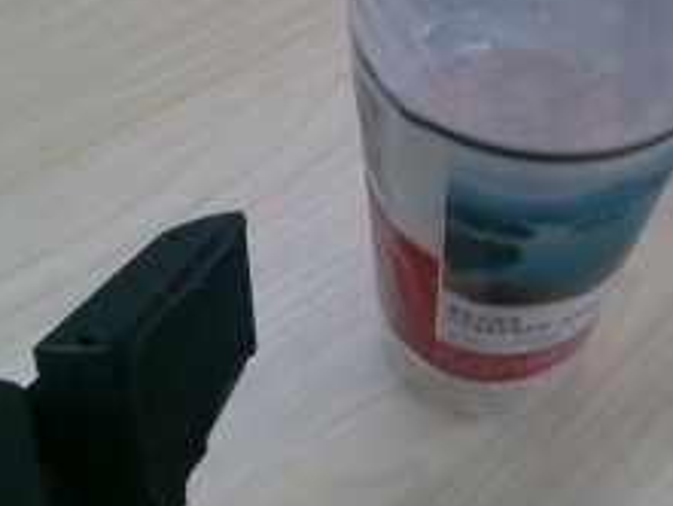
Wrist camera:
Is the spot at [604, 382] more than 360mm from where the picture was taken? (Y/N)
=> N
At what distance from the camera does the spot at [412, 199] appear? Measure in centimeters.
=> Roughly 12.0cm
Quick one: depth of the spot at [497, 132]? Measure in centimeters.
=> Roughly 9.7cm
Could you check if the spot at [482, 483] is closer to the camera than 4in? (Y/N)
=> N
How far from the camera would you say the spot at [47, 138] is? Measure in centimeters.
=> Roughly 26.8cm
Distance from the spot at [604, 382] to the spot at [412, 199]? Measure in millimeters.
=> Roughly 116mm
